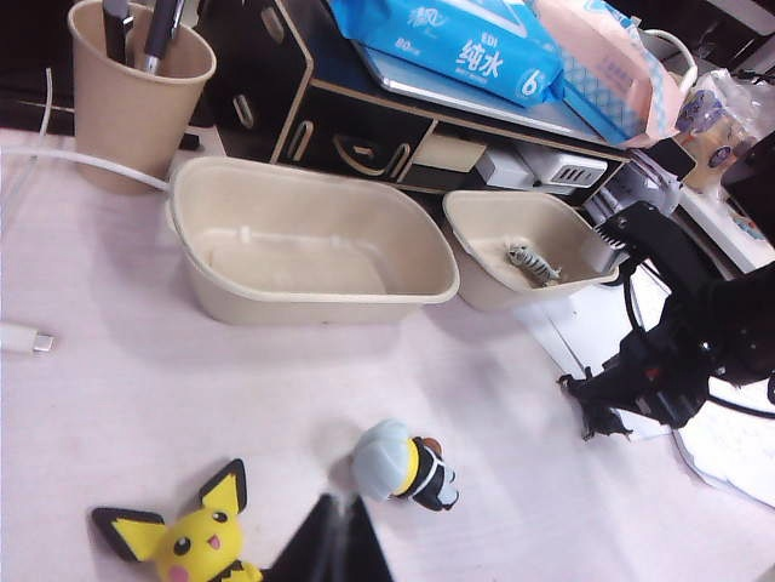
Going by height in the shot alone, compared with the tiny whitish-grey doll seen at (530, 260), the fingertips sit lower.
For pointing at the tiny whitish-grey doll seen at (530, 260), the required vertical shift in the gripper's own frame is down.
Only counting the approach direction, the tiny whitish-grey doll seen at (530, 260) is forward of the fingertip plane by 39.2 centimeters.
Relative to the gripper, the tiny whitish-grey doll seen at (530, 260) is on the right.
